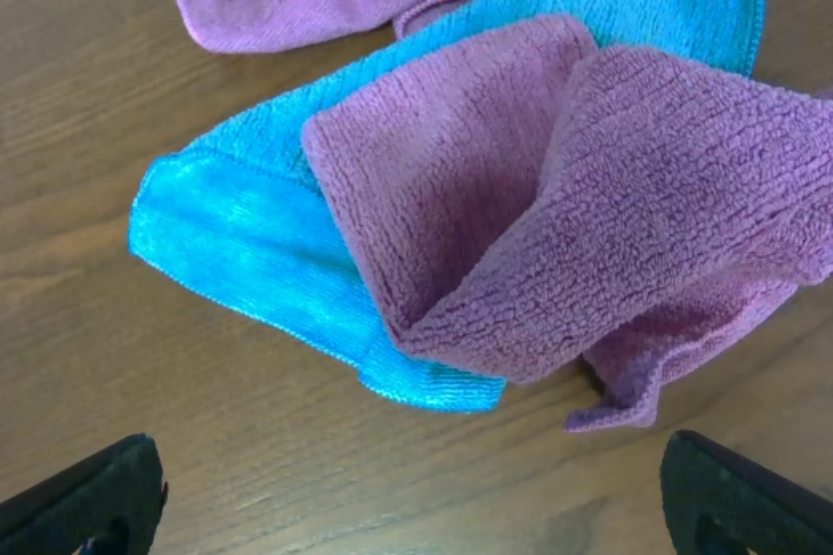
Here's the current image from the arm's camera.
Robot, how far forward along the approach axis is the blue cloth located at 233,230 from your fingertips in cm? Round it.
Roughly 16 cm.
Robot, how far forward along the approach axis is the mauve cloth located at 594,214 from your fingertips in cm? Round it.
Roughly 7 cm.
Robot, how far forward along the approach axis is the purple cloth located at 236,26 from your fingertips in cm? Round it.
Roughly 21 cm.
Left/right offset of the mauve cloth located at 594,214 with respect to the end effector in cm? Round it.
Right: 5 cm.
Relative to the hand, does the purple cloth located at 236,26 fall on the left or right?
Left.
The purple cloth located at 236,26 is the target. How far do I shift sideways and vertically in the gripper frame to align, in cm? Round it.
Left: 8 cm, up: 8 cm.
